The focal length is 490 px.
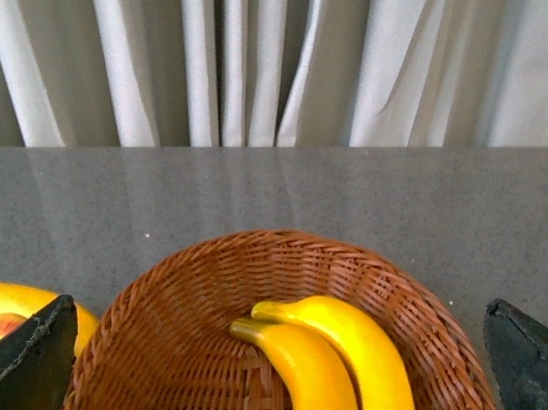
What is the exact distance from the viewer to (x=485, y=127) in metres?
0.685

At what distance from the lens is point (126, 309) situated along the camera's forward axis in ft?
1.087

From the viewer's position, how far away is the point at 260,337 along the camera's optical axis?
349 mm

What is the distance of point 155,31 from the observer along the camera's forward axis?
2.002 ft

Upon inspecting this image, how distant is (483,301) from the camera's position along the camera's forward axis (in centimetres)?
44.0

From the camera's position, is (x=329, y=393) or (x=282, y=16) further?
(x=282, y=16)

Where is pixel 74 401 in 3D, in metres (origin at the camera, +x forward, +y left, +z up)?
(0.272, 0.113, -0.112)

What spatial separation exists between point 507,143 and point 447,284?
0.313 meters

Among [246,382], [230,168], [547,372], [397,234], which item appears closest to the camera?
[547,372]

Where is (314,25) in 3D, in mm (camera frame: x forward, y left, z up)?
(578, -47, 211)

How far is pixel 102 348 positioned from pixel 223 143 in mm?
417

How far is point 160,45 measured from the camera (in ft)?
2.043

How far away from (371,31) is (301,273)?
343 mm

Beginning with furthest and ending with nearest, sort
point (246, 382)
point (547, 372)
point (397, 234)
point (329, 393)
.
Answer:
point (397, 234)
point (246, 382)
point (329, 393)
point (547, 372)

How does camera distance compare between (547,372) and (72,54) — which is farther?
(72,54)

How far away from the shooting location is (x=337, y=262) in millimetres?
385

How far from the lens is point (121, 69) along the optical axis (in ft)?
2.003

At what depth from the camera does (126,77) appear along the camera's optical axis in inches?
24.29

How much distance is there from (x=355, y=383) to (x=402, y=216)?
0.270 m

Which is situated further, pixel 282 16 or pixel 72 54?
pixel 72 54

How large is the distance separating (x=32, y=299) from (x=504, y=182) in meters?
0.536

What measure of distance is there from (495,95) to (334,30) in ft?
0.758

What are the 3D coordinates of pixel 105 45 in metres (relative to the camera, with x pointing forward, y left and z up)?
(0.597, 0.209, 0.200)
